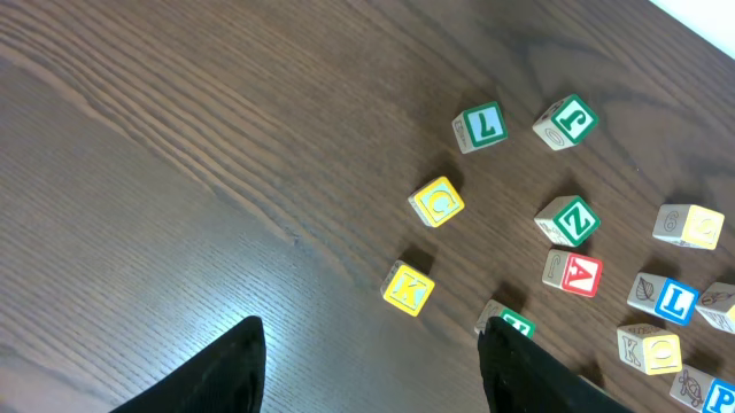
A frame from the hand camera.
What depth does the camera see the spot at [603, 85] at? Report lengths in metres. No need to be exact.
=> 0.32 metres
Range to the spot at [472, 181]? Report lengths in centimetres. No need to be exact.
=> 31 centimetres
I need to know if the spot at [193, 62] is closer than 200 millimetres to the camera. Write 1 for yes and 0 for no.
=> 0
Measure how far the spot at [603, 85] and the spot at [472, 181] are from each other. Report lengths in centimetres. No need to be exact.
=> 14 centimetres
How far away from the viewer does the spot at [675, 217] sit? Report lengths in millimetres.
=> 305 millimetres
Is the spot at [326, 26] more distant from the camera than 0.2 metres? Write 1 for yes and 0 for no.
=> 1
